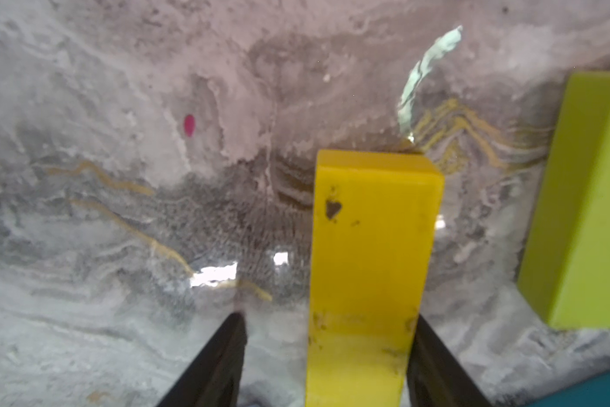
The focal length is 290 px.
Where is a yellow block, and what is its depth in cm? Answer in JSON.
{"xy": [377, 192], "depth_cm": 6.5}
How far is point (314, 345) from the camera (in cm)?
8.0
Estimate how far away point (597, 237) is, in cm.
6.9
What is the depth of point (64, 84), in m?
0.07
